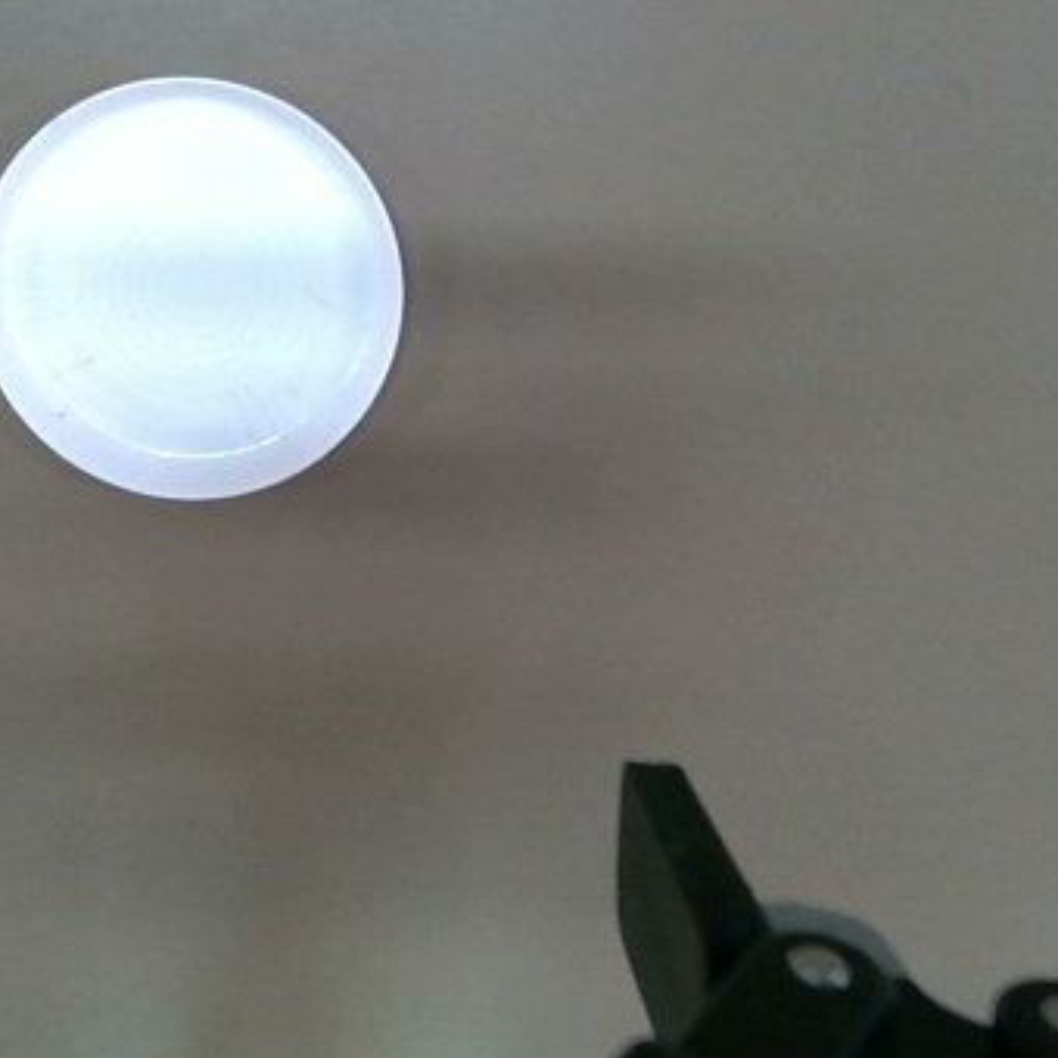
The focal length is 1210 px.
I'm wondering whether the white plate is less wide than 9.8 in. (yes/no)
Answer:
yes
